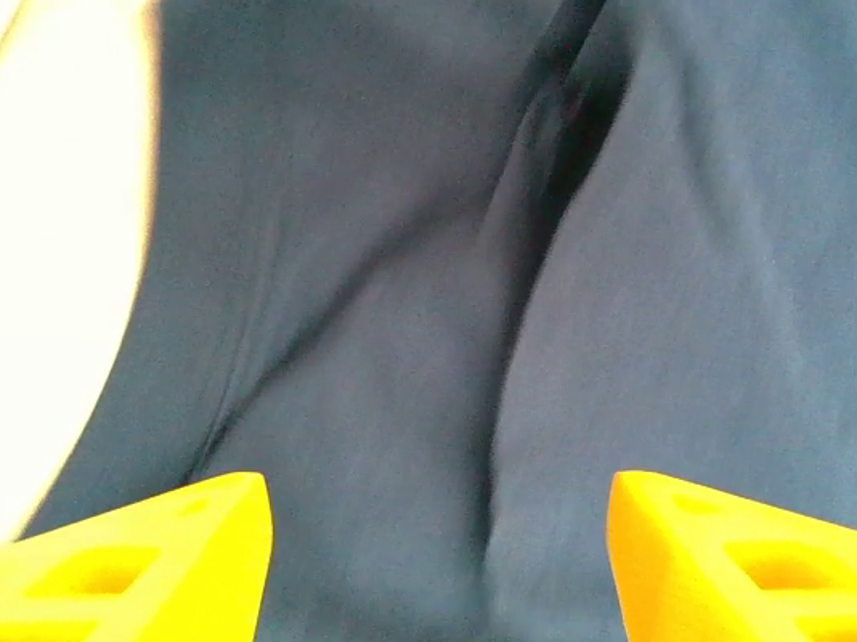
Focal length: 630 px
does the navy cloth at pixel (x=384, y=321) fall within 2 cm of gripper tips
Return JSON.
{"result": false}
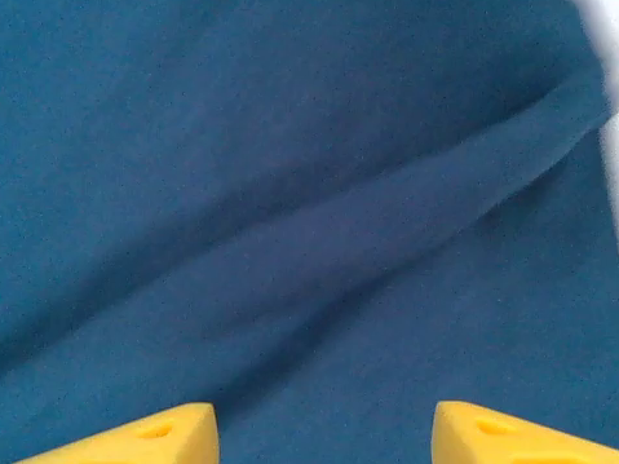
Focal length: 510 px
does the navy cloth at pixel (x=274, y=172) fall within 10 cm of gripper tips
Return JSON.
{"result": true}
